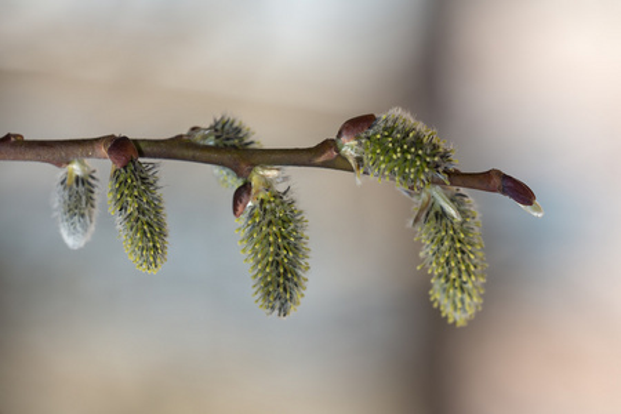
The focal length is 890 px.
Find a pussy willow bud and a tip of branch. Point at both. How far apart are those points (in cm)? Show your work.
Pussy willow bud: at (275, 249), depth ≈ 18.9 cm
Tip of branch: at (520, 195), depth ≈ 18.9 cm
Gap in the image plane ≈ 5.4 cm
Depth gap = 18.9 − 18.9 = 0.0 cm
Total distance = √(gap in the image plane² + depth gap²) = √(5.4² + 0.0²) = 5.4 cm
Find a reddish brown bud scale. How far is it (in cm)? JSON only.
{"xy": [355, 127], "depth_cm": 18.9}
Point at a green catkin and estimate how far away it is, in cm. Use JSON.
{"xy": [451, 253], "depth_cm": 19.5}
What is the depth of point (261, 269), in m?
0.189
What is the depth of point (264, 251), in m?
0.189
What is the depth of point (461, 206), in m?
0.197
